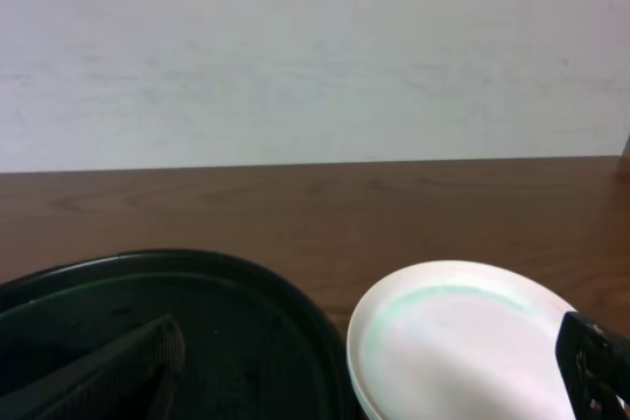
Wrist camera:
**Question:** tool tip to the white plate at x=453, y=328, distance please
Answer in m.
**Answer:** about 0.246 m

